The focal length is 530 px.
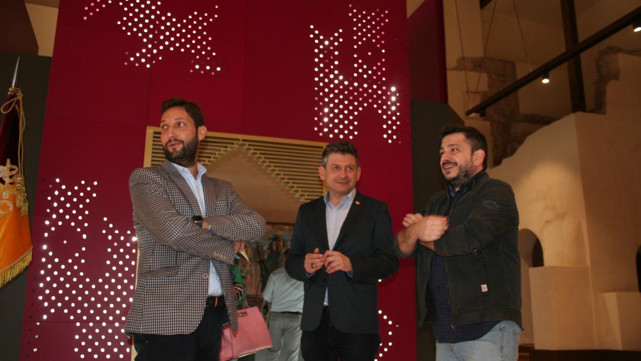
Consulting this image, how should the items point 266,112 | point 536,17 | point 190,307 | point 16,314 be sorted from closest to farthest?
1. point 190,307
2. point 16,314
3. point 266,112
4. point 536,17

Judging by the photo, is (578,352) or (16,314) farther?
(578,352)

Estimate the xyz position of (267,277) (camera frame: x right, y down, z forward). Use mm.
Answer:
(-667, 1225, 6754)

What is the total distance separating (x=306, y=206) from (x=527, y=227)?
747cm

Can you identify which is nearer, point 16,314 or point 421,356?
point 16,314

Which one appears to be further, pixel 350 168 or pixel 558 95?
pixel 558 95

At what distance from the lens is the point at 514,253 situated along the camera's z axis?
2330mm

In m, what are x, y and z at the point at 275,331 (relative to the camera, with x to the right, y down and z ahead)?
(-0.44, 1.47, 5.22)

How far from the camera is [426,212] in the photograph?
2748 millimetres

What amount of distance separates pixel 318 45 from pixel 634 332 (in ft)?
21.1

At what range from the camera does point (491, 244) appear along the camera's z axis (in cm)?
230

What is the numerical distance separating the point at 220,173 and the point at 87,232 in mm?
2283

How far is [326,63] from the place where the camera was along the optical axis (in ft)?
15.9

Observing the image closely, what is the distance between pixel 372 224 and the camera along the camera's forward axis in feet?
10.1

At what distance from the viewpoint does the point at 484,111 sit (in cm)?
884

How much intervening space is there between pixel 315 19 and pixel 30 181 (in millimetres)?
2743

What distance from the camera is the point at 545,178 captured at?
9289 mm

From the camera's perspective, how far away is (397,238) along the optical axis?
2605 mm

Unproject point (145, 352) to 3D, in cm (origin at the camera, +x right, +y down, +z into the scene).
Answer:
(-72, 70, 217)

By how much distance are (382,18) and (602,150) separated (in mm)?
5522

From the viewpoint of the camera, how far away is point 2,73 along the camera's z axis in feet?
13.6

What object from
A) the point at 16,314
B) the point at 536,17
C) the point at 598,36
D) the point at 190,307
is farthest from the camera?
the point at 536,17

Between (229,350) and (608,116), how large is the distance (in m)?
8.43
